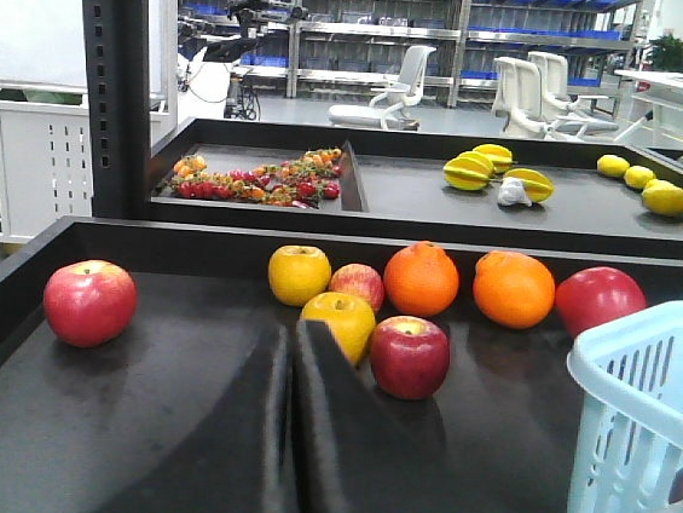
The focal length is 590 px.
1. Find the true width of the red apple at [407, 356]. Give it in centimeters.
7.6 centimeters
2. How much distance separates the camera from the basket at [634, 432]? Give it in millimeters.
385 millimeters
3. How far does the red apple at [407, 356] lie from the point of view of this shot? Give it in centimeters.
57.2 centimeters
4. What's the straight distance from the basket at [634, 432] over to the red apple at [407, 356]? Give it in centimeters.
21.6 centimeters
